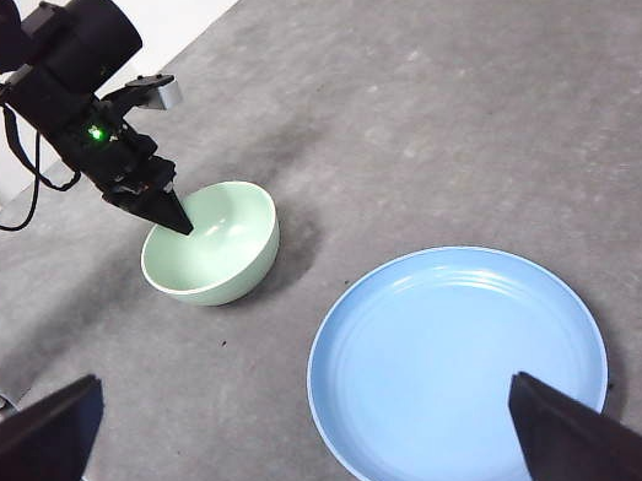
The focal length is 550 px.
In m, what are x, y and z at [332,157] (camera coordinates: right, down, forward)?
(0.012, -0.091, 0.610)

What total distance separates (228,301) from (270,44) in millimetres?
489

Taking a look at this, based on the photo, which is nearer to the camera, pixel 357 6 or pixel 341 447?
pixel 341 447

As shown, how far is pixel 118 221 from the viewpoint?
26.03 inches

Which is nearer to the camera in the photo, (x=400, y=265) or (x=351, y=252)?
(x=400, y=265)

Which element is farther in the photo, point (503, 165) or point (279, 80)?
point (279, 80)

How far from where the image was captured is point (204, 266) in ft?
1.82

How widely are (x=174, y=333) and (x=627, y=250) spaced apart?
384mm

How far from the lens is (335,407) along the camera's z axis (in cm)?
39.8

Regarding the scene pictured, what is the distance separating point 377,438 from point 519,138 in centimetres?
31.8

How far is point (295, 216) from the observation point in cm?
56.5

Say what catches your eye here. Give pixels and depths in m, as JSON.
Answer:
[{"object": "bowl", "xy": [225, 254], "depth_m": 0.558}, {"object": "plate", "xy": [458, 377], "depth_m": 0.394}]

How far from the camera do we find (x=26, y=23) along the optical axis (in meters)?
0.41

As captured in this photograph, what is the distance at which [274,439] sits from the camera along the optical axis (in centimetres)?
40.9

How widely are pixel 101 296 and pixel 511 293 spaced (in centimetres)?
41.0

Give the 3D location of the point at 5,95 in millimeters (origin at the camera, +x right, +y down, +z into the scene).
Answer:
(-235, -108, 412)

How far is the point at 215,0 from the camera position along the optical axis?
1103mm

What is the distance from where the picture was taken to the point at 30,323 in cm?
58.9
